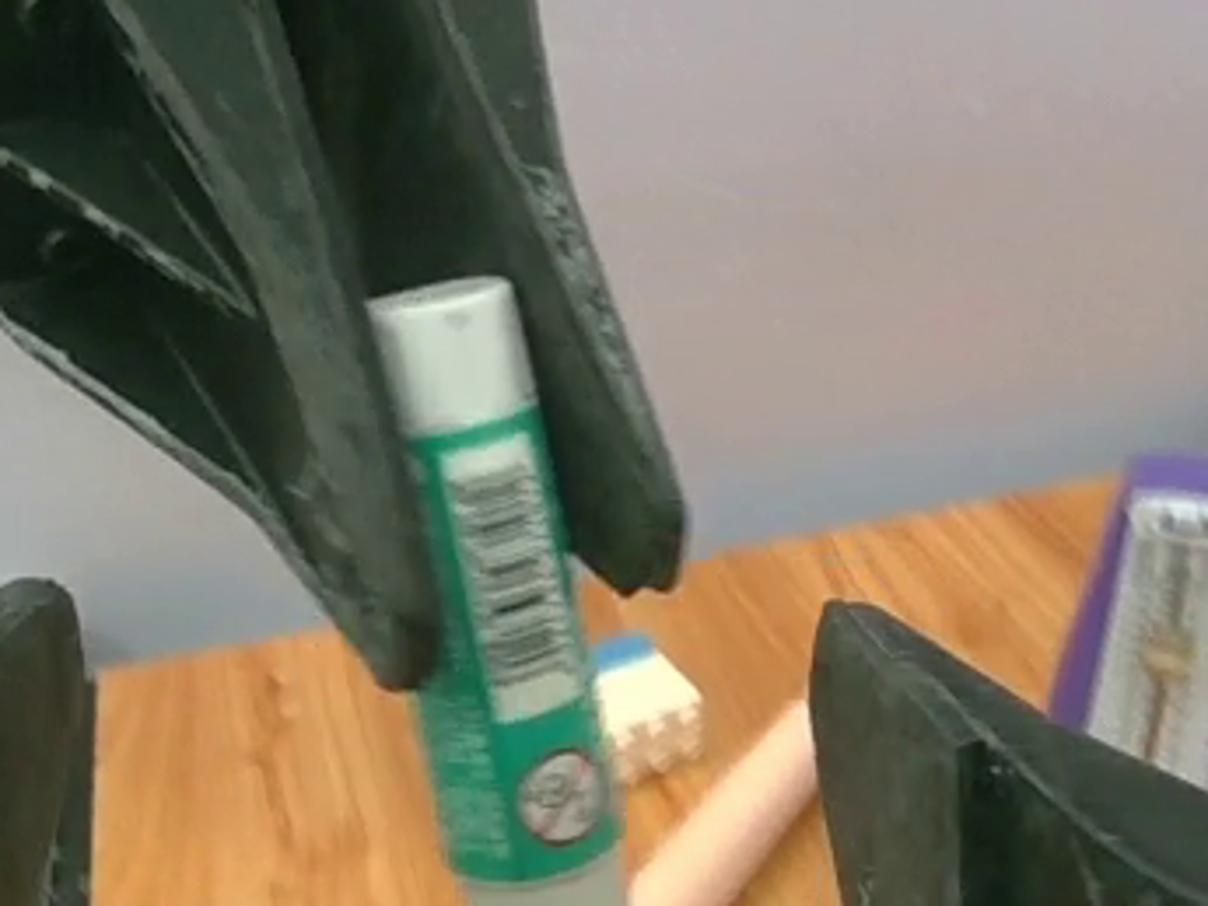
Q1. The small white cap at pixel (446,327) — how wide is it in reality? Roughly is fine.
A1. Best guess: 13 millimeters.

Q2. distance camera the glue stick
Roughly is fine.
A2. Approximately 149 millimeters.

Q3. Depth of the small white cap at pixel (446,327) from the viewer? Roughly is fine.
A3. That's 143 millimeters.

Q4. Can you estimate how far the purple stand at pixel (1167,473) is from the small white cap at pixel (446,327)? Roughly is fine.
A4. 406 millimeters or so.

